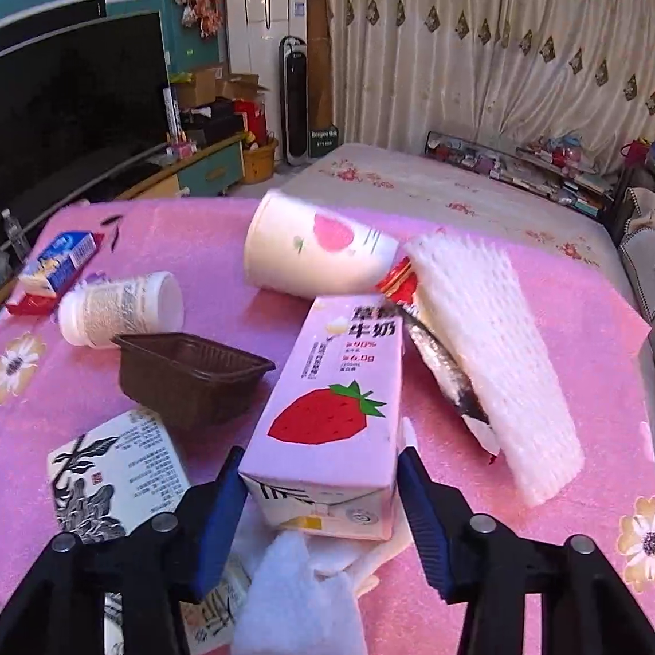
Comparing the black-and-white floral tea carton at [120, 475] with the crumpled white tissue, the object at greater depth is the black-and-white floral tea carton.
The pale pink strawberry milk carton at [332, 407] is approximately 4.6 cm in width.
The brown plastic tray sits 13.6 cm from the camera.
